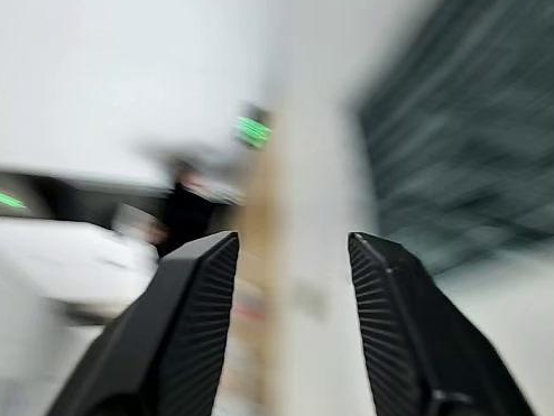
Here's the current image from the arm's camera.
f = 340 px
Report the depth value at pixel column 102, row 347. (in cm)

5.9 centimeters

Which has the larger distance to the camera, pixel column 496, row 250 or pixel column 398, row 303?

pixel column 496, row 250

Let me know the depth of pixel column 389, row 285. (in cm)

6.5 centimeters

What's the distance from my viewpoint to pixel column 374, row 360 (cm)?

7.2 centimeters

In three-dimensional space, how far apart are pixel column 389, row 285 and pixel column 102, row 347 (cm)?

5.3 centimeters

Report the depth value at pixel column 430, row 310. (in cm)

5.9 centimeters

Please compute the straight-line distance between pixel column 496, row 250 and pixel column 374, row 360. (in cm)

15.0 centimeters

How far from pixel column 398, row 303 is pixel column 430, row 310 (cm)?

0.6 centimeters

